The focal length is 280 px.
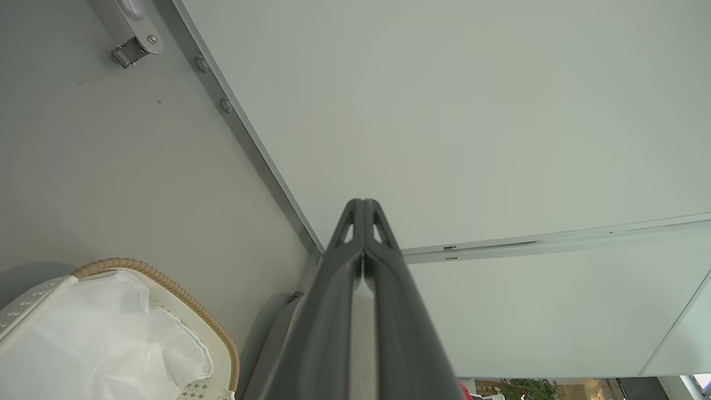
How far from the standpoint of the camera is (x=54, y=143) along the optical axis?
14.33 inches

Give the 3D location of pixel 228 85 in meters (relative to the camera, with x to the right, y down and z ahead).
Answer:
(-0.282, -0.256, 0.605)

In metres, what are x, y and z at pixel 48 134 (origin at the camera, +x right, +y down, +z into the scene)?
(-0.427, -0.091, 0.358)

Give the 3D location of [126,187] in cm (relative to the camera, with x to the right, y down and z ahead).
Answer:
(-38.3, -2.1, 45.1)

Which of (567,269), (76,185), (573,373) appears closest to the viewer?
(76,185)

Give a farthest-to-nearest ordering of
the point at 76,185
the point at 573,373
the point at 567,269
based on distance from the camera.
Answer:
the point at 573,373 > the point at 567,269 > the point at 76,185

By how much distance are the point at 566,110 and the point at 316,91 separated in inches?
19.74

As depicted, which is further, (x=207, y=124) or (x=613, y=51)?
(x=207, y=124)

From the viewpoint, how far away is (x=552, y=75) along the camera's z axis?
48.9 cm

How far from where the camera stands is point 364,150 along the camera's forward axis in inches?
25.96

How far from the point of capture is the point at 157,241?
0.489 m

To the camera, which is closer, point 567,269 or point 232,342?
point 232,342

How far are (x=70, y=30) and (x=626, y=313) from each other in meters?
1.585

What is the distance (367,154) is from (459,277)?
54.3cm

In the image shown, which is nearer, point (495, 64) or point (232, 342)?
point (232, 342)

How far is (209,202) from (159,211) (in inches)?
4.61

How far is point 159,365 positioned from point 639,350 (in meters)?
1.573

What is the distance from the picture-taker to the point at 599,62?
0.461 metres

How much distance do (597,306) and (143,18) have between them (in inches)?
55.60

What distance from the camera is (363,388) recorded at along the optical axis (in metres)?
0.509

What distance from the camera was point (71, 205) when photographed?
0.377 metres

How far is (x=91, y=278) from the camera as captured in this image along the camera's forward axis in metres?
0.289

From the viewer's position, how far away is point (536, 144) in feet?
1.902
